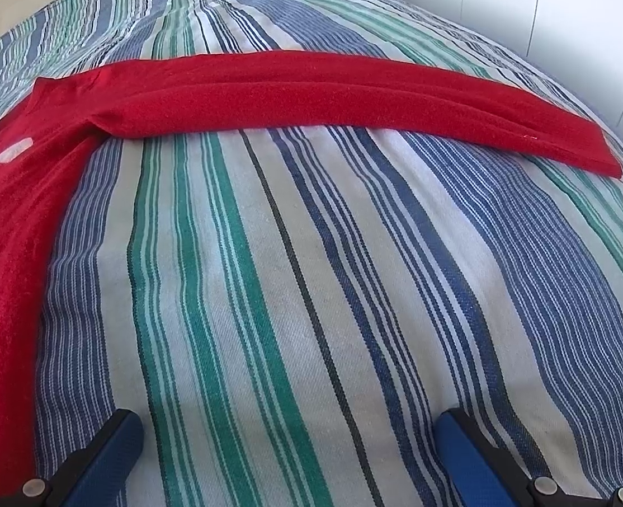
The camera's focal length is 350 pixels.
the spot at pixel <358, 385> depth estimate: 0.087 meters
the spot at pixel <118, 178> camera range: 0.154 meters
closer to viewer the spot at pixel <4, 348> vs the spot at pixel <160, 216>: The spot at pixel <4, 348>
the spot at pixel <459, 113> or the bedspread at <282, 292> in front: The bedspread at <282, 292>
more distant of the spot at pixel <86, 310> / the spot at pixel <140, 134>: The spot at pixel <140, 134>
